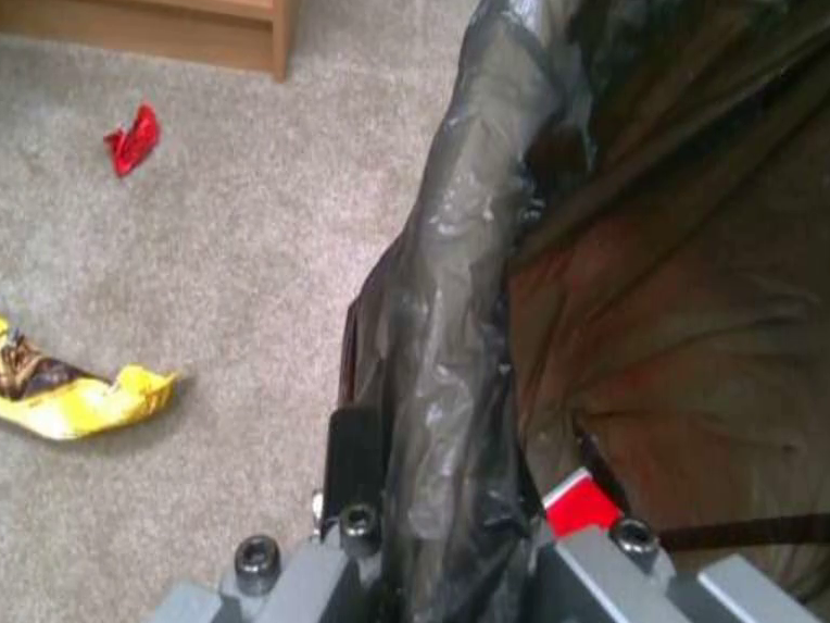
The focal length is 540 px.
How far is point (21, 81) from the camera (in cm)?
63.6
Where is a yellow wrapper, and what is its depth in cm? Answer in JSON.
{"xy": [39, 377], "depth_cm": 39.4}
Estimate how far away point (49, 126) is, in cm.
60.7
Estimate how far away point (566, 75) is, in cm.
11.8
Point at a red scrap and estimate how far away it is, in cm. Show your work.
Location: (130, 139)
Edges: (112, 160), (157, 119)
Size in the image = sqrt((157 - 112)**2 + (160 - 119)**2) = 61 px
Physical size ~ 6.5 cm
Distance = focal length * physical size / size in the image = 540 * 6.5 / 61 = 57.5 cm
